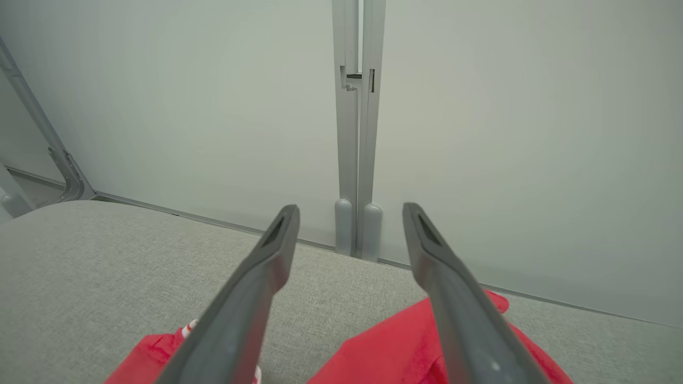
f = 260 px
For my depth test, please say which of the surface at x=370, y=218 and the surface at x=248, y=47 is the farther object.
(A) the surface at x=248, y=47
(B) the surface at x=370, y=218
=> (B) the surface at x=370, y=218
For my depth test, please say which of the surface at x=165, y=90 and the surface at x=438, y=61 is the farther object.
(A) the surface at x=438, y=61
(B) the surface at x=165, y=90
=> (B) the surface at x=165, y=90
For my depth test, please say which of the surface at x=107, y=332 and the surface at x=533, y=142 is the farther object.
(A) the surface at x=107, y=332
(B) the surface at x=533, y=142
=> (B) the surface at x=533, y=142
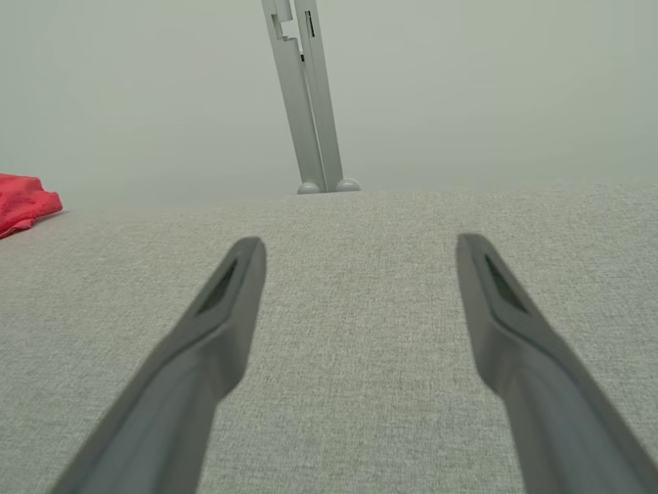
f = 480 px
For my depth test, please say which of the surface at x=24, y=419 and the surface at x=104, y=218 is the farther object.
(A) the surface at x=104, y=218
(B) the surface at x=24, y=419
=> (A) the surface at x=104, y=218
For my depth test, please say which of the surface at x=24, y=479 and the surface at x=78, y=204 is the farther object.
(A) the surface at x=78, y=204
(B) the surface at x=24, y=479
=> (A) the surface at x=78, y=204
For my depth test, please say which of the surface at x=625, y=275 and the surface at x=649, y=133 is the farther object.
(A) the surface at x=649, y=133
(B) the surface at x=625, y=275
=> (A) the surface at x=649, y=133
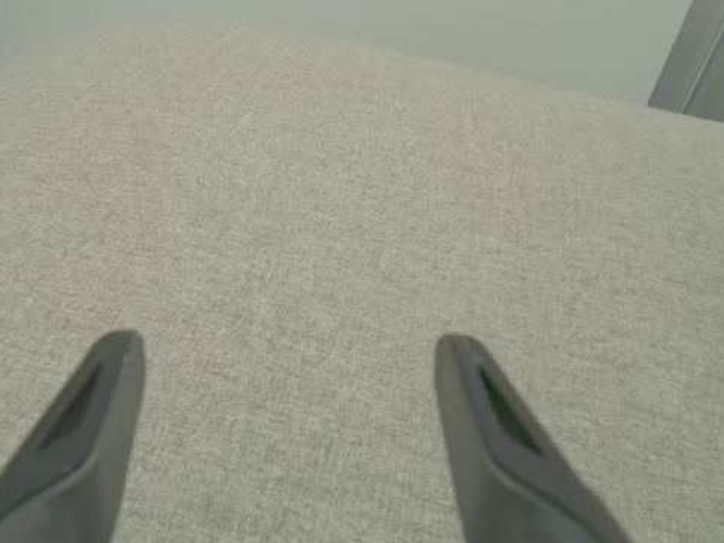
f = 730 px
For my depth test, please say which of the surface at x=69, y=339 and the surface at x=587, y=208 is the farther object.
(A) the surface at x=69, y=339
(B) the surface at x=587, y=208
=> (B) the surface at x=587, y=208
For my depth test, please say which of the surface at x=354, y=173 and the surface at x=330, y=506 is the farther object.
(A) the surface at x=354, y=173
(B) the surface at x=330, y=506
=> (A) the surface at x=354, y=173
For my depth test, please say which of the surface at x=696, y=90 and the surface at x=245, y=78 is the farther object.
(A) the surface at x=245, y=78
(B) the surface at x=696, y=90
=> (B) the surface at x=696, y=90
